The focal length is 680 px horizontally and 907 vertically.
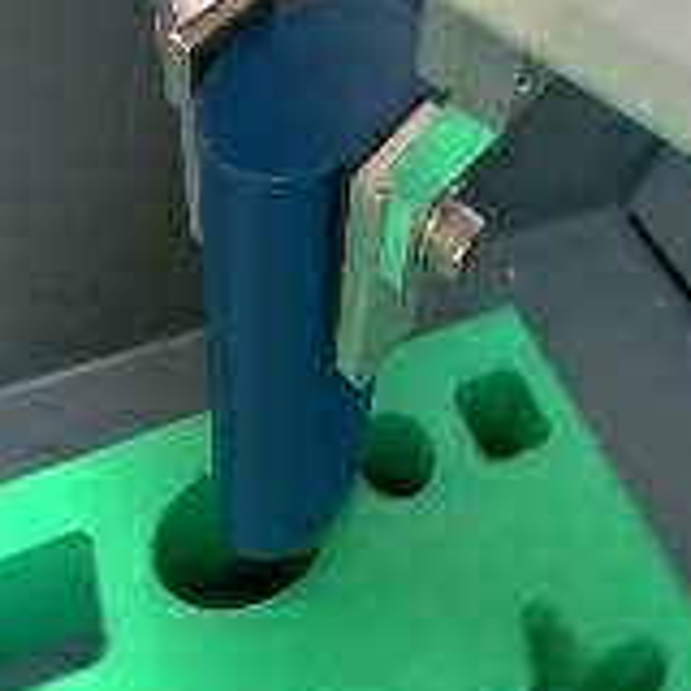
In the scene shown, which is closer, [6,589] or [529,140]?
[6,589]

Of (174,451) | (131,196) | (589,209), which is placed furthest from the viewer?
(589,209)

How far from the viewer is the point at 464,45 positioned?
0.339 ft

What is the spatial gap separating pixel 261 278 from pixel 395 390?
119 millimetres

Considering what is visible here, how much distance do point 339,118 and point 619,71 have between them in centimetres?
5.5

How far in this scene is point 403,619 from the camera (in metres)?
0.19

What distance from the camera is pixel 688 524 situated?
279mm

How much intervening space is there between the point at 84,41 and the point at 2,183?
0.173 ft

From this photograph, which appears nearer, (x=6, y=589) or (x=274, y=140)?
(x=274, y=140)

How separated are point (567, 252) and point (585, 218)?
0.02 metres

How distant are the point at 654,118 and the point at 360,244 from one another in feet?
0.17

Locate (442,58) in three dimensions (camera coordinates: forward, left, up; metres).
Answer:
(0.107, -0.014, 0.033)

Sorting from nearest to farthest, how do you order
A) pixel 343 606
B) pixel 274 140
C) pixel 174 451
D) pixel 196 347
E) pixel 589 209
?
1. pixel 274 140
2. pixel 343 606
3. pixel 174 451
4. pixel 196 347
5. pixel 589 209

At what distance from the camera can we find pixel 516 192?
1.141ft

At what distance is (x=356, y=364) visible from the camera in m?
0.13

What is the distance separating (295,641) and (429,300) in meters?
0.17

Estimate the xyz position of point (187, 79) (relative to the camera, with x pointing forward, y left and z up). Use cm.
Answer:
(13.0, 3.0, 3.8)

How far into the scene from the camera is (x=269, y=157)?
0.375 feet

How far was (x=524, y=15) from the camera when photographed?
0.08m

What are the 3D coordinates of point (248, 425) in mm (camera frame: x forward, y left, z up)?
(150, 22, -14)

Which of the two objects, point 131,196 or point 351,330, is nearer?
point 351,330

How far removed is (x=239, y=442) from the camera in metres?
0.15

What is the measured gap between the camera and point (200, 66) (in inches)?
5.13
